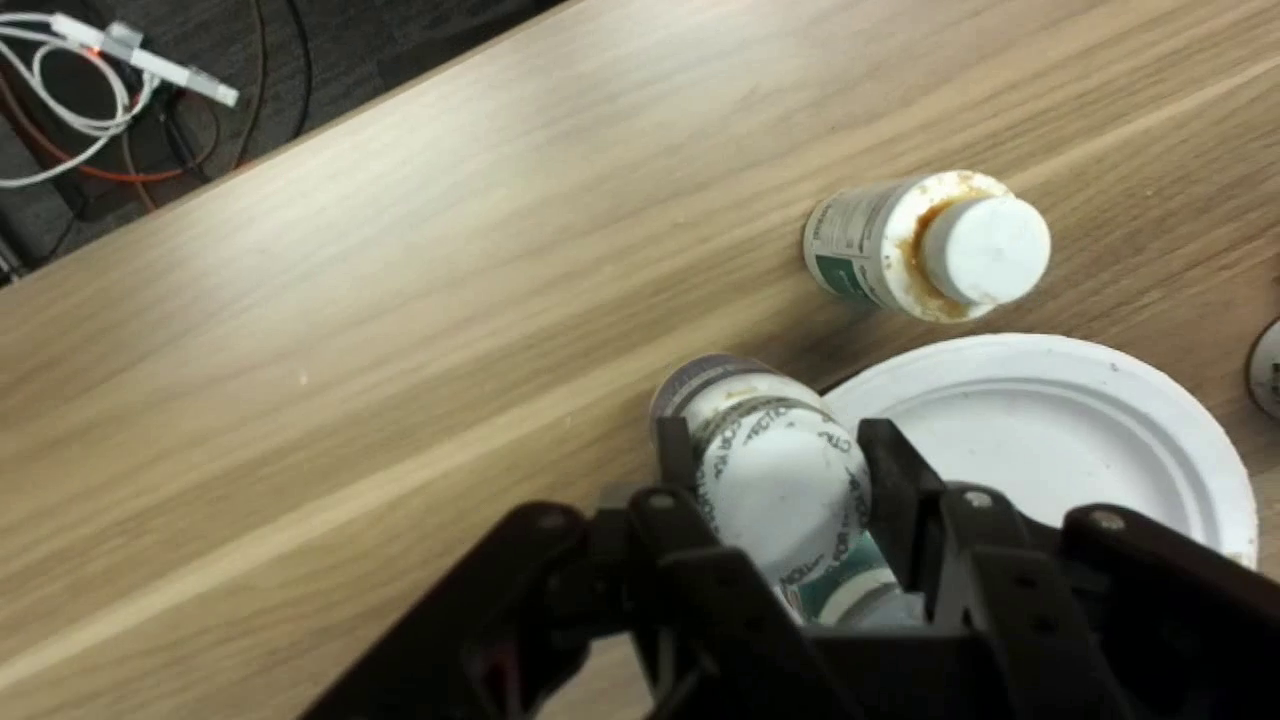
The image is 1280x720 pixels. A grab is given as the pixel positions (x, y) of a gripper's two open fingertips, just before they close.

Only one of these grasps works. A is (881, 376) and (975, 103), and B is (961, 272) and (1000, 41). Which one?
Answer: A

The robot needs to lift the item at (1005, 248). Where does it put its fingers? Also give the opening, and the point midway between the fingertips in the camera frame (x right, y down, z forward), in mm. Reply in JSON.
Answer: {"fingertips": [[910, 353], [941, 130]], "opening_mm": 63, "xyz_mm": [80, -34, 208]}

